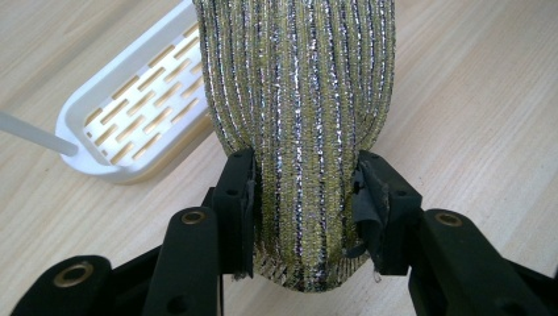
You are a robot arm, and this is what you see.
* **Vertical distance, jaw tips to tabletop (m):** 0.059
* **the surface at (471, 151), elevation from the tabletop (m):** 0.000
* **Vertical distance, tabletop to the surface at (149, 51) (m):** 0.018
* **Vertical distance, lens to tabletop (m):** 0.169
